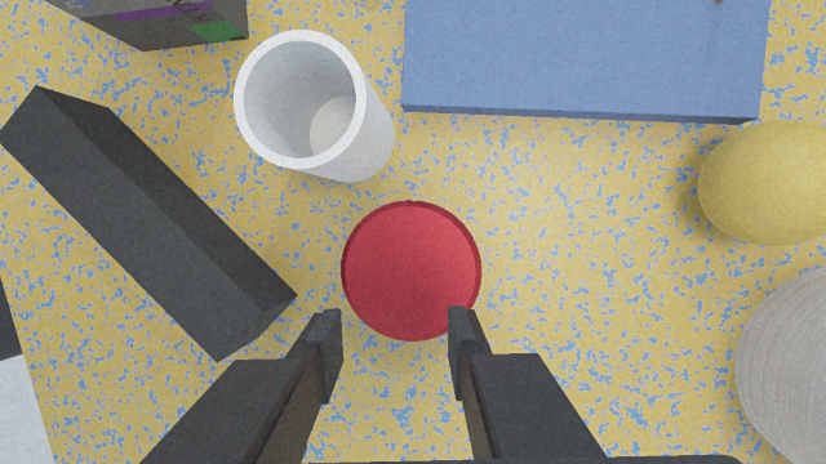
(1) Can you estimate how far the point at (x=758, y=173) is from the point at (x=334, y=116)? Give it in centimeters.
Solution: 23.5
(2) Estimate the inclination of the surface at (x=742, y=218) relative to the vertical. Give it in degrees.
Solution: 25
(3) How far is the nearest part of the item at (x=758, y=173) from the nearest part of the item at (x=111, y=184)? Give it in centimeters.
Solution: 25.2
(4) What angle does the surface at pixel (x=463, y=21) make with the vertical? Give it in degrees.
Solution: 90
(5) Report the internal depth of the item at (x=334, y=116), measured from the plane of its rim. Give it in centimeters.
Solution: 8.4
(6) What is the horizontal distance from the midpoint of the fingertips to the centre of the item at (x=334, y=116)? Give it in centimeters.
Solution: 11.1
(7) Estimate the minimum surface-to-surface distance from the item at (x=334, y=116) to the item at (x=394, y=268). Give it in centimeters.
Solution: 2.3
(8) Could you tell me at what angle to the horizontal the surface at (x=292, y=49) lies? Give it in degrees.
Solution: 89
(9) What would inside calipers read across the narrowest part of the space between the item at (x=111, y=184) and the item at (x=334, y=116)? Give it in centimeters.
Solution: 7.2
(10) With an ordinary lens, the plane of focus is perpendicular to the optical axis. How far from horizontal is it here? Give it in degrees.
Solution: 6
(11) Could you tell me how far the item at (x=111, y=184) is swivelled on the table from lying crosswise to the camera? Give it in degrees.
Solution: 44
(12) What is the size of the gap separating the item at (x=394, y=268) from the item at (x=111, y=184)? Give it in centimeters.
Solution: 4.1
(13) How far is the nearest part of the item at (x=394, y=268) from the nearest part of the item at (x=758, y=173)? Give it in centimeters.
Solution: 12.6
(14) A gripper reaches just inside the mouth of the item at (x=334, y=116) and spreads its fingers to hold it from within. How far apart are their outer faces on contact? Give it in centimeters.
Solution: 5.3
